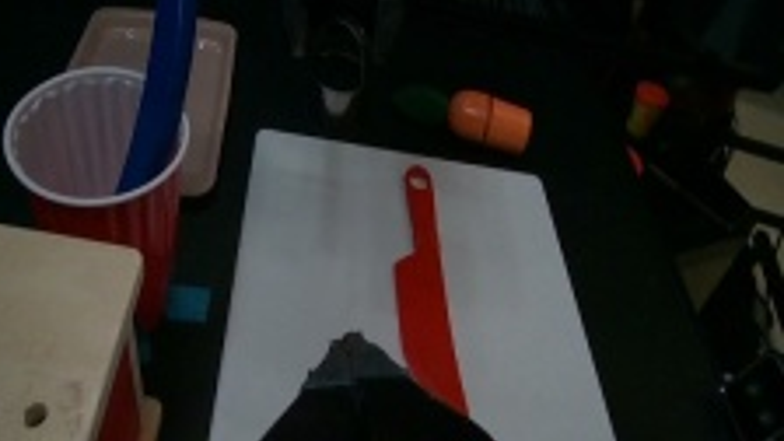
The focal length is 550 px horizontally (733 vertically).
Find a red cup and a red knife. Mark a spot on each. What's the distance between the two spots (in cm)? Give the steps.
Red cup: pixel (68, 141), depth ≈ 35.1 cm
Red knife: pixel (425, 320), depth ≈ 43.4 cm
Gap across the image ≈ 25.8 cm
Depth gap = 43.4 - 35.1 = 8.3 cm
Straight-line distance = sqrt(gap across the image^2 + depth gap^2) = sqrt(25.8^2 + 8.3^2) = 27.1 cm
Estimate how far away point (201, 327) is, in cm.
40.8
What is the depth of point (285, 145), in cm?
54.2
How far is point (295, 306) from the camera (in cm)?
43.2
